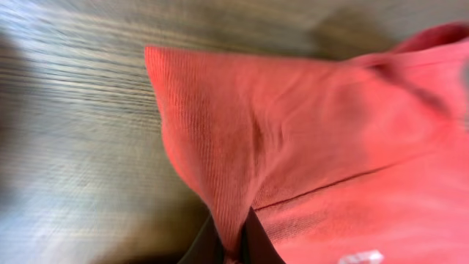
**Question:** Guess how far the red cloth located at (323, 142) is from the lens. In centimeters, please.
**Answer:** 13.2 centimeters

**Question:** What is the two-direction offset between the gripper axis and the red cloth located at (323, 142) (centimeters)?
**Answer:** 5.0 centimeters right / 0.9 centimeters up

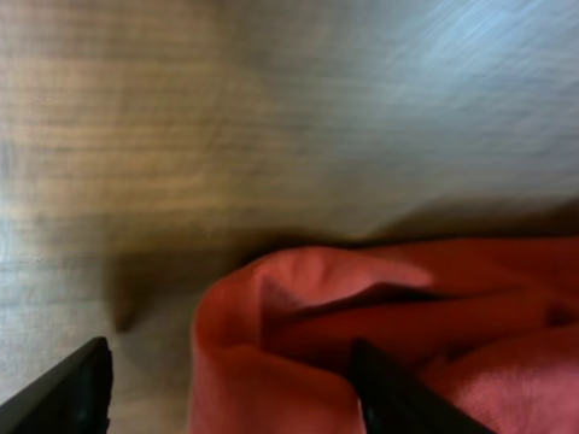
**Question:** Guess how far the red cloth located at (506, 344) is from the lens. In centimeters, please.
**Answer:** 9.7 centimeters

**Question:** What is the two-direction offset between the gripper axis and the red cloth located at (506, 344) (centimeters)?
**Answer:** 7.0 centimeters right / 0.1 centimeters up

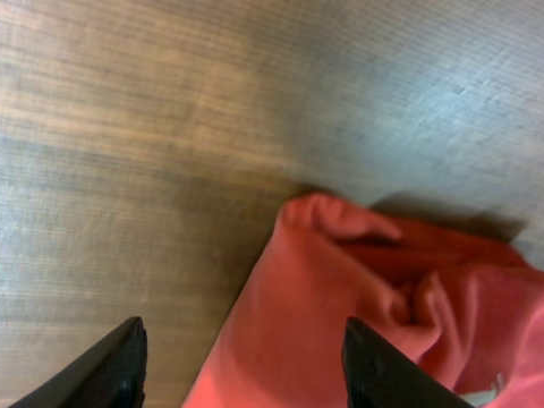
**Question:** Guess how far the red cloth located at (487, 319) is from the lens. In centimeters, please.
**Answer:** 14.2 centimeters

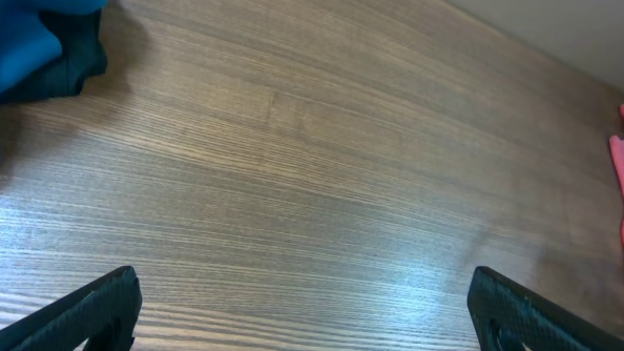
**Question:** Guess how far the blue cloth located at (16, 45) is from the lens. In centimeters, please.
**Answer:** 21.4 centimeters

